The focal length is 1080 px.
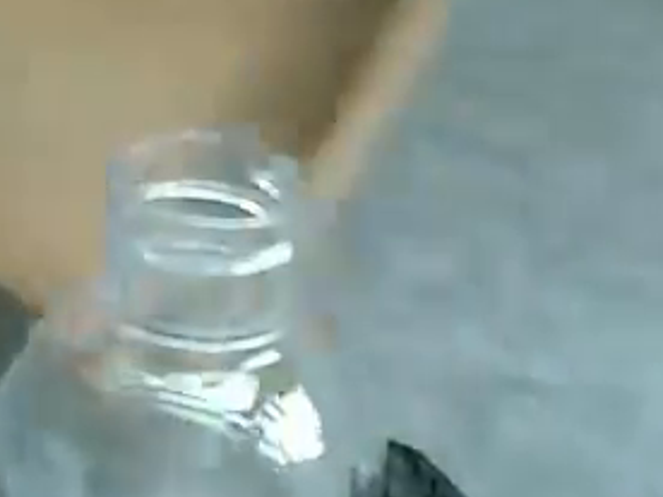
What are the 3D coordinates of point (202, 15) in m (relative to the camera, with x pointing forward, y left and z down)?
(0.277, 0.033, -0.060)

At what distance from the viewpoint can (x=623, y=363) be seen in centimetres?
28.1

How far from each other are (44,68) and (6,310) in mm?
62

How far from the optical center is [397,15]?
11.36 inches

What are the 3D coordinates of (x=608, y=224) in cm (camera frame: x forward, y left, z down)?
(28.9, -7.1, -0.6)

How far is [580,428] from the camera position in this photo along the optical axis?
27.5 centimetres

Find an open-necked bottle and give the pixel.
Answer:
[195, 303]

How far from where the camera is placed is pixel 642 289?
0.287 m

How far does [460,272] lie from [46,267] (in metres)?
0.103

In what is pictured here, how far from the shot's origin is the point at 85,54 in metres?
0.269

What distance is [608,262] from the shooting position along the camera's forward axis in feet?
0.941

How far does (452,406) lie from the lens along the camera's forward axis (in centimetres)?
26.9

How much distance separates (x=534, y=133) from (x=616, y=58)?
0.105 feet

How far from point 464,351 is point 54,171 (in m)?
0.111

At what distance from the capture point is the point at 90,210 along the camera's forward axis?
10.24 inches
